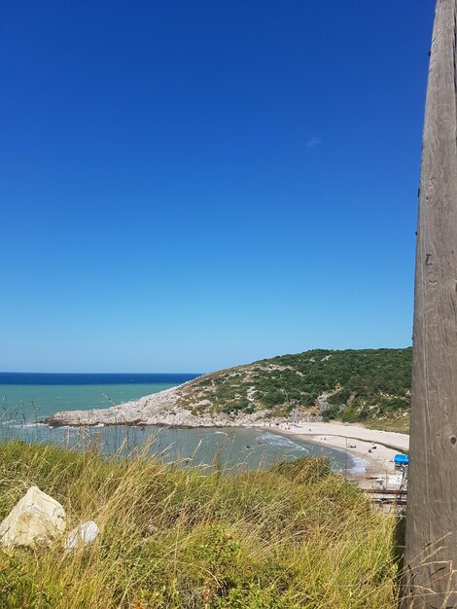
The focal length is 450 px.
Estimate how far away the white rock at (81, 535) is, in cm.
240.8
